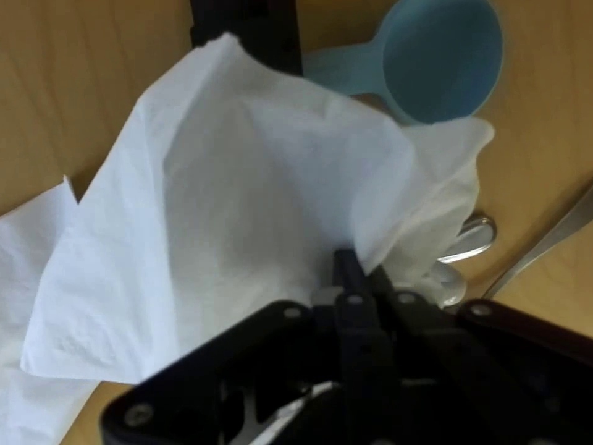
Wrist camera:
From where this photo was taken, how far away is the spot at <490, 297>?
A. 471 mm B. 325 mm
B. 325 mm
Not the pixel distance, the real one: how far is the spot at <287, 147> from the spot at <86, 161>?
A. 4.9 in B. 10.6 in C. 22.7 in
A. 4.9 in
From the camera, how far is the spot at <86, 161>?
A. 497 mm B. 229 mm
B. 229 mm
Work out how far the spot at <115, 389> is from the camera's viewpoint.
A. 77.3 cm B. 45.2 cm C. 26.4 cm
C. 26.4 cm
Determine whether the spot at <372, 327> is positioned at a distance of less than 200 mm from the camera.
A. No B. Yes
B. Yes
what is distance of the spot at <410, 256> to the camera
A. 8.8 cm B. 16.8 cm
B. 16.8 cm
